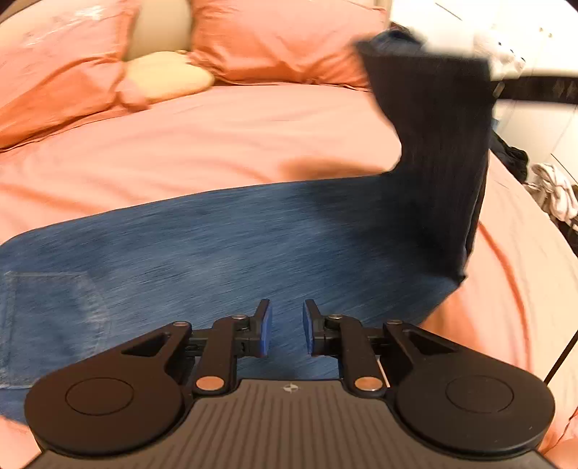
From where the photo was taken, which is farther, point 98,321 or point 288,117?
point 288,117

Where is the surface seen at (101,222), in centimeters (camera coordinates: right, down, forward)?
(-22.2, -2.2, 25.7)

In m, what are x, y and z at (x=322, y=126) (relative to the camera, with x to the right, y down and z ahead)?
(0.060, -0.225, 0.493)

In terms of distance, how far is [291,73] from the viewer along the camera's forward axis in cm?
62.1

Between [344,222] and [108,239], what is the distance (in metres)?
0.27

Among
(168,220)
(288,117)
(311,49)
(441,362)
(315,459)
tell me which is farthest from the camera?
(311,49)

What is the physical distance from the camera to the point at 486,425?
3.6 centimetres

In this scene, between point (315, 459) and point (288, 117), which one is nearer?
point (315, 459)

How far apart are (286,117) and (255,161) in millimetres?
174

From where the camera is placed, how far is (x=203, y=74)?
53.8 cm

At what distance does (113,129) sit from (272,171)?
336 mm

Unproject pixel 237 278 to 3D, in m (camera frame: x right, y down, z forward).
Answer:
(-0.051, 0.036, 0.252)

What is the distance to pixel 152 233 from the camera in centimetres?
26.1

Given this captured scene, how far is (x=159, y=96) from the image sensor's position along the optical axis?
1.595 ft

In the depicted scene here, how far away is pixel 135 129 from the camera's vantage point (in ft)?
1.32

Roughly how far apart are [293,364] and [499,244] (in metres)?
0.42

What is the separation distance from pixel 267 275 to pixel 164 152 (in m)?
0.27

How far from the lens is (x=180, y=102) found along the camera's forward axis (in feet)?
1.61

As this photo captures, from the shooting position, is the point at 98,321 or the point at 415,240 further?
the point at 415,240

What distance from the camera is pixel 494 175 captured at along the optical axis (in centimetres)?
55.2

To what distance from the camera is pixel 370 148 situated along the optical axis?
1.550 feet

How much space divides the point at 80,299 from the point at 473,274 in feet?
1.61

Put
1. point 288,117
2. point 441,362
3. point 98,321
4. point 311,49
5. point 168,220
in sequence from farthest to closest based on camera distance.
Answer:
point 311,49 > point 288,117 > point 168,220 > point 98,321 > point 441,362
